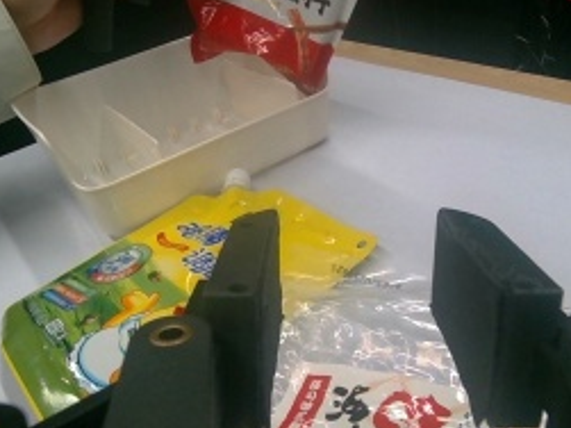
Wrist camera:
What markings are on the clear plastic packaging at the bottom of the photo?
It has dark brush-style characters, a red design and a red strip with pale writing.

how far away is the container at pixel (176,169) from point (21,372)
About 16.2 centimeters apart.

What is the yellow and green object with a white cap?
A spouted pouch

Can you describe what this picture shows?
A black two-fingered gripper is over a pale table with a yellow and green pouch, clear plastic packaging, and a whitish divided box with a red and white packet at its edge.

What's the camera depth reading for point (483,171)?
About 36.5 centimeters.

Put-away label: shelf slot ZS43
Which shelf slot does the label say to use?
The label says to use shelf slot ZS43.

